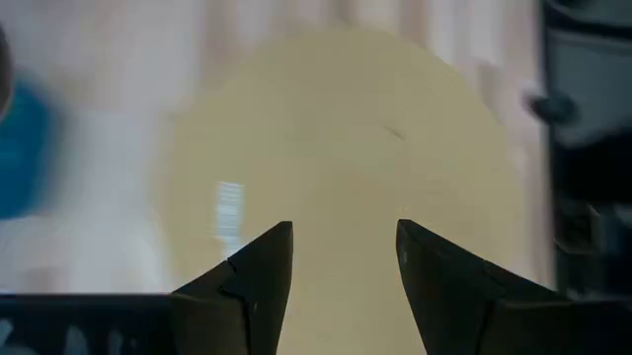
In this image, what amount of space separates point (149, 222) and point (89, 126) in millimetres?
114

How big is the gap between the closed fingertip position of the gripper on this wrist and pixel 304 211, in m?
0.218

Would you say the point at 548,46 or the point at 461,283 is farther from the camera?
the point at 548,46

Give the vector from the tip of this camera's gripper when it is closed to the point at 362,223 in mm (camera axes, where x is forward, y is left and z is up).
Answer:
(221, -36, -25)

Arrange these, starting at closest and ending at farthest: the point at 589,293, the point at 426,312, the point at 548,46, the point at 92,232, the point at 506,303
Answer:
1. the point at 506,303
2. the point at 426,312
3. the point at 92,232
4. the point at 589,293
5. the point at 548,46

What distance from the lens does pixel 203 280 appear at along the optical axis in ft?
0.216

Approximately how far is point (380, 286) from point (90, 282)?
27.9 centimetres

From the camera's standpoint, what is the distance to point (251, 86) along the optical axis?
0.336m

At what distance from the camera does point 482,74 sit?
37.1 cm

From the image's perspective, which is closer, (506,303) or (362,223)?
(506,303)

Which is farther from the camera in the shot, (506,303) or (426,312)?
(426,312)

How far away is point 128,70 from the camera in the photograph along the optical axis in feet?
1.072

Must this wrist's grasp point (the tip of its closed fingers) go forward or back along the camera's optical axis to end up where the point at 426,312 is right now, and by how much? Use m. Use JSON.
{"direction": "back", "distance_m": 0.026}

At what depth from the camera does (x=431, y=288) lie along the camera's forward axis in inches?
3.16

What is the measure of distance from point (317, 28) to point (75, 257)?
0.338m

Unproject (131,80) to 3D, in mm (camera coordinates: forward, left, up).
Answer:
(326, 192, 103)

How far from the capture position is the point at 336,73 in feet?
1.143

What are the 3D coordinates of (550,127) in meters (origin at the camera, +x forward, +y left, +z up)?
(0.372, -0.273, 0.062)

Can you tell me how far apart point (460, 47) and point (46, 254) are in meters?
0.484

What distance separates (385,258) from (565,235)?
20.6 centimetres

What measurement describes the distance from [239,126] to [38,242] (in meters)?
0.216

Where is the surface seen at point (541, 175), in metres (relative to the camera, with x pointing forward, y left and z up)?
(0.362, -0.255, 0.006)

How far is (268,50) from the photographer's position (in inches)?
13.55

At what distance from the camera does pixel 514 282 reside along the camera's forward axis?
64 mm

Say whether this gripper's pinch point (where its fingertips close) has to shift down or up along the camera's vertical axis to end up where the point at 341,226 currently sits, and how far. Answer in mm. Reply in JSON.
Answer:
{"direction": "down", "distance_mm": 28}

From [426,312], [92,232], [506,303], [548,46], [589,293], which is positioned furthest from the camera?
[548,46]

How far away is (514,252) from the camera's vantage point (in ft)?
1.131
